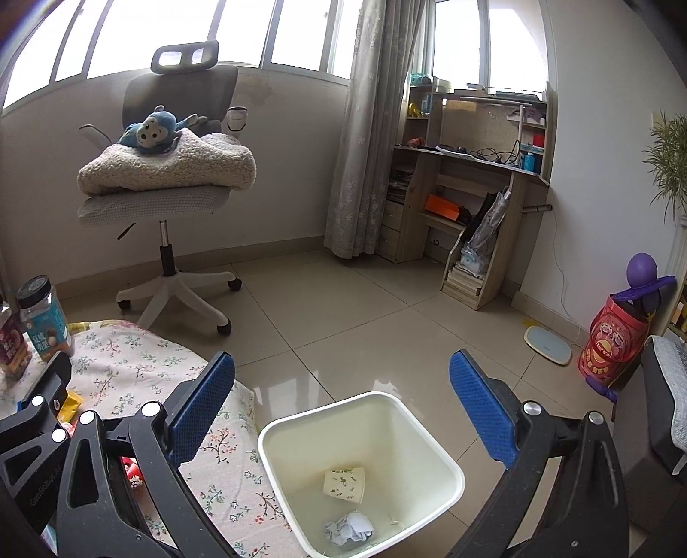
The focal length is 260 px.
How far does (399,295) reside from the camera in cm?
126.6

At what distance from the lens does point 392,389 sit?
72.9 cm

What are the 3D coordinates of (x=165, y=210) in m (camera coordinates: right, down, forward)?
(-0.450, -0.176, 0.541)

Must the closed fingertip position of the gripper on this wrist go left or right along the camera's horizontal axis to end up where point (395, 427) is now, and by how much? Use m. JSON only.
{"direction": "right", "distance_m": 0.082}

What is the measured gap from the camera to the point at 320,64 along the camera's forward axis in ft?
3.768

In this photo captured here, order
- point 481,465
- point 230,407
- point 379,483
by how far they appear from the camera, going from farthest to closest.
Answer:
point 481,465
point 379,483
point 230,407

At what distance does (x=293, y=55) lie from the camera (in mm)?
1040

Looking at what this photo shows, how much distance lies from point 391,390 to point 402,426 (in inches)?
15.23

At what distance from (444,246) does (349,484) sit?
161.2cm

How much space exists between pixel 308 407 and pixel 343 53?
182.4cm

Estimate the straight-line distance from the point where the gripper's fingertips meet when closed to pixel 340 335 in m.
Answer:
0.824

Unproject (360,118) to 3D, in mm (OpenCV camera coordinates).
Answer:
(83, -804, 1139)

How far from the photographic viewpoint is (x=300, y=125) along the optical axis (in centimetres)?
126.0

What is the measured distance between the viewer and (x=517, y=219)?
110.4cm

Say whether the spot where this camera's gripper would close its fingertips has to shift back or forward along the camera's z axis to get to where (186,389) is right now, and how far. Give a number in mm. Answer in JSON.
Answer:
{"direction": "back", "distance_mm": 52}

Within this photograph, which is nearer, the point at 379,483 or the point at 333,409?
the point at 333,409

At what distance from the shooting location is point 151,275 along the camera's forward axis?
109.9cm

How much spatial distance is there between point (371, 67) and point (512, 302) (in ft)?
4.787

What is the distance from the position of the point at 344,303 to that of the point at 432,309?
409mm

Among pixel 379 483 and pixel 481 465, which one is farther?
pixel 481 465

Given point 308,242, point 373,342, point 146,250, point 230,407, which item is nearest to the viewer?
point 230,407

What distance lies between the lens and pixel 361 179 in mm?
1290

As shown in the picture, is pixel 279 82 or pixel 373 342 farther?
pixel 279 82

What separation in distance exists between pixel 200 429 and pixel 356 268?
4.613 ft

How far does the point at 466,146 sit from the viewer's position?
54.91 inches

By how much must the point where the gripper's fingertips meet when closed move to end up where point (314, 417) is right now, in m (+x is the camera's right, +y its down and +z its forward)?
(-0.044, 0.159, 0.213)

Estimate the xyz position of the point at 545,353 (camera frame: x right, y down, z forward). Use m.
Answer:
(0.878, 0.318, 0.877)
